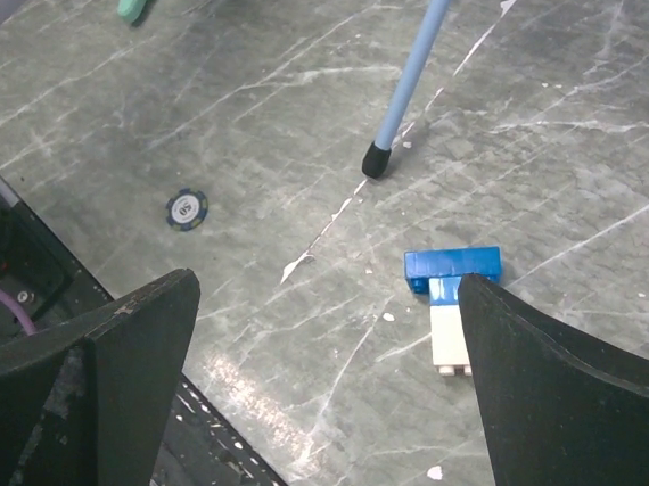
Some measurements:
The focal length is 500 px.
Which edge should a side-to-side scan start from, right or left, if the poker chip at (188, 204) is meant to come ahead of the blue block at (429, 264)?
left
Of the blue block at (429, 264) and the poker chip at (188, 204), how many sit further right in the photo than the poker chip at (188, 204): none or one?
one
